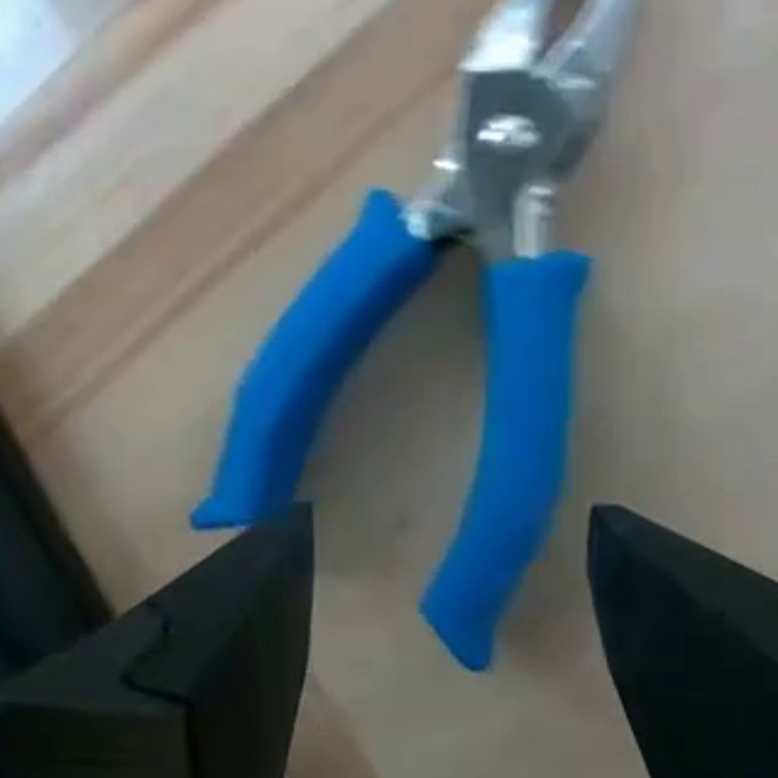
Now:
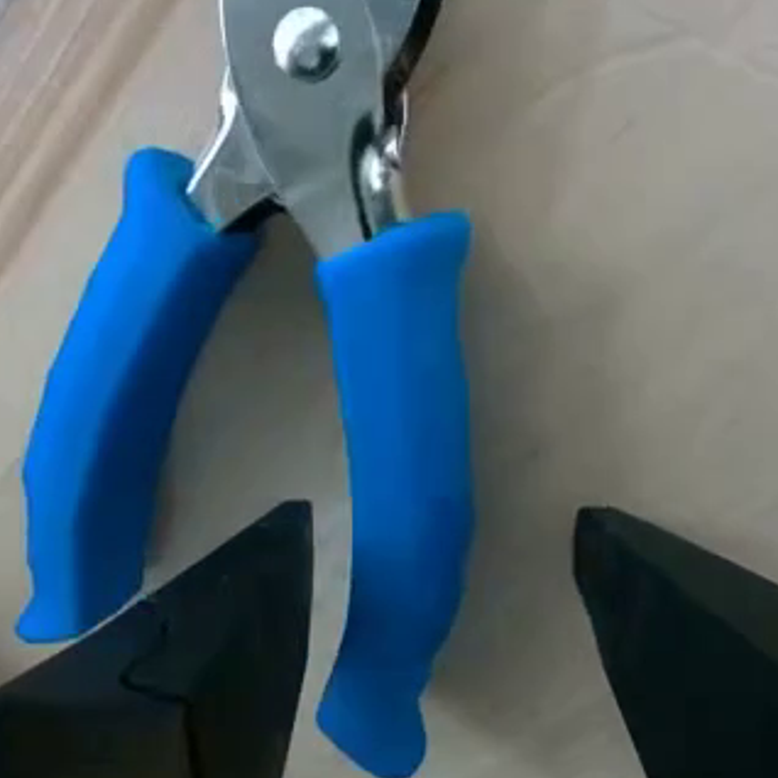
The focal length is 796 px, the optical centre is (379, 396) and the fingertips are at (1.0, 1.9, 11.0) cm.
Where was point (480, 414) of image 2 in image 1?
[577, 412]
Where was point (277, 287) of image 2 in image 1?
[440, 301]
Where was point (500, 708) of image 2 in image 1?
[548, 656]
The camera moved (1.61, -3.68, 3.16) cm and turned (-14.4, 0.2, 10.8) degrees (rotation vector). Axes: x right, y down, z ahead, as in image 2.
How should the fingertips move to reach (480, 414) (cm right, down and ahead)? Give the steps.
In image 1: (577, 412)
Lens distortion: small
Without the rotation = (577, 412) rotated by (14.4, -0.2, -10.8) degrees = (561, 171)
Shift in y = 171 - 414 = -243 px
Pixels from centre = 171 - 396 = -225 px
Depth = (focal length × move down - pixels from centre × move ahead) / shift = (796 × (-3.68) - (-225) × 3.16) / (-243) = (-2929.28 - (-711)) / (-243) = -2218.28 / (-243) = 9.1 cm
Right of the camera = (x - centre x) × depth / focal length = (480 - 379) × 9.1 / 796 = 1.2 cm
Down from the camera = (y - centre y) × depth / focal length = (414 - 396) × 9.1 / 796 = 0.2 cm
Offset = (right, down, depth) - fingertips = (1.2, 0.2, 9.1) - (1.0, 1.9, 11.0) = (0.2, -1.7, -1.9) cm
If I closed now, would that point be between the fingertips? no
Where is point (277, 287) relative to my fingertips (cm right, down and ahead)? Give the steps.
In image 1: (440, 301)
Lens distortion: small
Without the rotation = (440, 301) rotated by (14.4, -0.2, -10.8) degrees = (401, 78)
Shift in y = 78 - 287 = -209 px
Pixels from centre = 78 - 396 = -318 px
Depth = (focal length × move down - pixels from centre × move ahead) / shift = (796 × (-3.68) - (-318) × 3.16) / (-209) = (-2929.28 - (-1004.88)) / (-209) = -1924.4 / (-209) = 9.2 cm
Right of the camera = (x - centre x) × depth / focal length = (277 - 379) × 9.2 / 796 = -1.2 cm
Down from the camera = (y - centre y) × depth / focal length = (287 - 396) × 9.2 / 796 = -1.3 cm
Offset = (right, down, depth) - fingertips = (-1.2, -1.3, 9.2) - (1.0, 1.9, 11.0) = (-2.2, -3.2, -1.8) cm
If I closed now, would that point be between the fingertips? no
